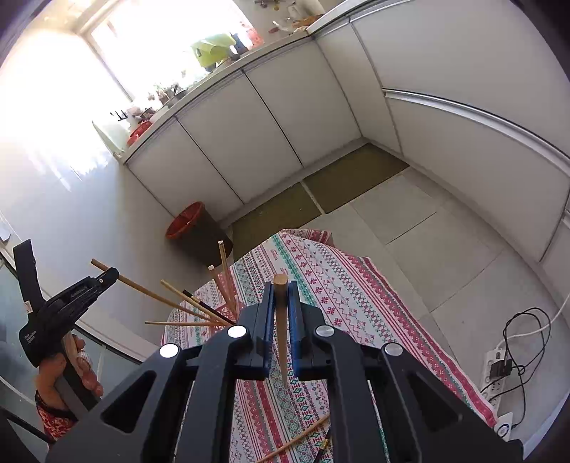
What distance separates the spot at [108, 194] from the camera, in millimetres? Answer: The depth is 762 mm.
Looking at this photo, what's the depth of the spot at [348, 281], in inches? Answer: Estimated at 16.0 in.
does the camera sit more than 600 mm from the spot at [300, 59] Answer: Yes
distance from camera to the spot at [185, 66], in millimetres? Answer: It's about 1138 mm away.
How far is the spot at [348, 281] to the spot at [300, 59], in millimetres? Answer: Roughly 1046 mm in a straight line.
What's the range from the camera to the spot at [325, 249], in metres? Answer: It's 0.495 m away.
